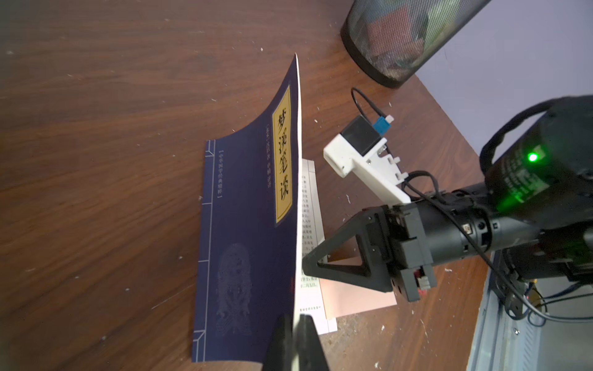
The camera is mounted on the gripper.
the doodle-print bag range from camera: Not in this picture.
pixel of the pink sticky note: <359, 298>
